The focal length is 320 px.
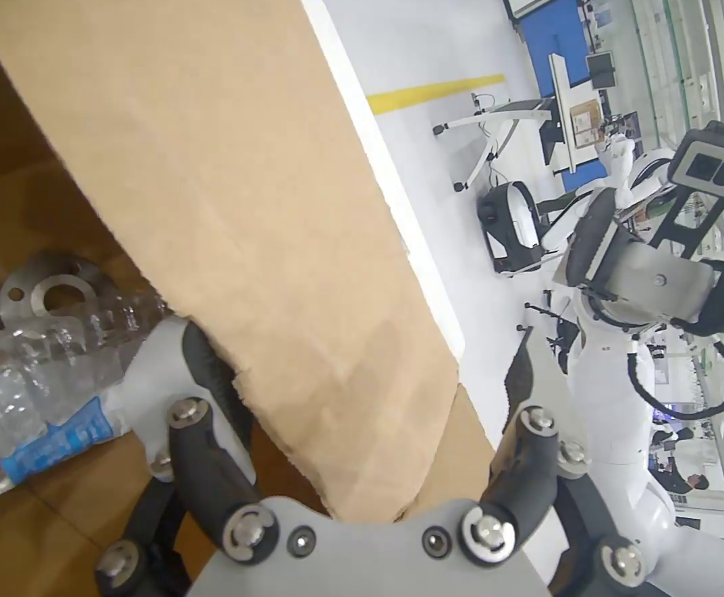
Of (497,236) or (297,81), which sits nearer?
(297,81)

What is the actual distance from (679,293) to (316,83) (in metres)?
0.25

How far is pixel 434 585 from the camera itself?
5.2 centimetres

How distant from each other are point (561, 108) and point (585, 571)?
219.0 cm

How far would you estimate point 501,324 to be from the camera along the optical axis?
2659mm

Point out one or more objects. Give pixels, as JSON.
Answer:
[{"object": "crumpled clear plastic bottle", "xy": [11, 399]}]

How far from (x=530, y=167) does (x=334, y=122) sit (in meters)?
4.54

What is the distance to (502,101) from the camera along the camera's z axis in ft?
11.74

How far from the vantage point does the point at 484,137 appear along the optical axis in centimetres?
286.0

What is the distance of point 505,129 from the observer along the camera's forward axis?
305.3 cm

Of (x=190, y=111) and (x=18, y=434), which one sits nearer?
(x=190, y=111)

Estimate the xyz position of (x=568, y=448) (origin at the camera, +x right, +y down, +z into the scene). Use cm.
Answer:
(5.2, 3.8, 7.6)

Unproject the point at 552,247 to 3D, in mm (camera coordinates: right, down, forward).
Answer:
(1533, -415, 2555)

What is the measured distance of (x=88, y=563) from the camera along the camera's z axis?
17.2 cm

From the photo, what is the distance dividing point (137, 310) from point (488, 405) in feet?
8.14

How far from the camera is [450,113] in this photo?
244.5cm

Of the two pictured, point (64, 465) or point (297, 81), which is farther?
point (64, 465)

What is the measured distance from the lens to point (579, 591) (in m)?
0.06
